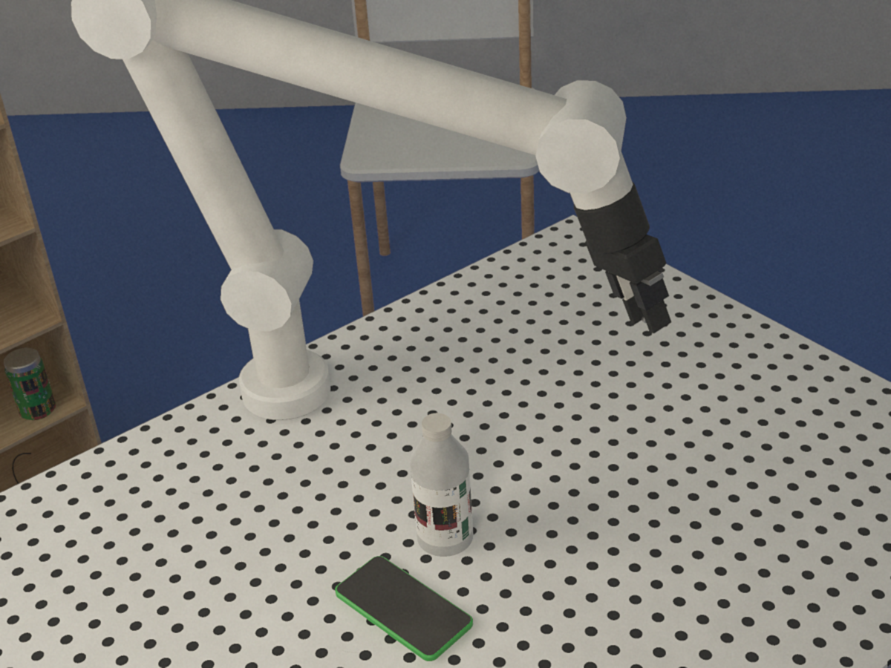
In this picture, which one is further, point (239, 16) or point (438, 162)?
point (438, 162)

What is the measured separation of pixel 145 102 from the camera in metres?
1.322

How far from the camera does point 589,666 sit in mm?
1191

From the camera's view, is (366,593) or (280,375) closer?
(366,593)

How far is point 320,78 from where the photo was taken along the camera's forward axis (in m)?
1.264

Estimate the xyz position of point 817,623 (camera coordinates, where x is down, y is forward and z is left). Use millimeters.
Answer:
(287, 1218, -370)

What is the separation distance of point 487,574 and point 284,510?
0.825 ft

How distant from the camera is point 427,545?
51.87 inches

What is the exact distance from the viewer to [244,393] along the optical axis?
1.522 meters

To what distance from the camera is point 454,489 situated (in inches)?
49.88

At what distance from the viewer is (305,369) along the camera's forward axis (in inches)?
60.15

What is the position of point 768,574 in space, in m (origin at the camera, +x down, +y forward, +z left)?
(0.249, 1.274, -0.335)

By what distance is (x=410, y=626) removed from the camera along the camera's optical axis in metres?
1.233

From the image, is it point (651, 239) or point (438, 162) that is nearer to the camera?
point (651, 239)

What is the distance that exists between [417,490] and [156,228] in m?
2.333

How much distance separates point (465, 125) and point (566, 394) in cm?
41.2

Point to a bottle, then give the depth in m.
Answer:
[441,489], 1.262 m

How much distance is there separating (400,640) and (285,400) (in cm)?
38.9
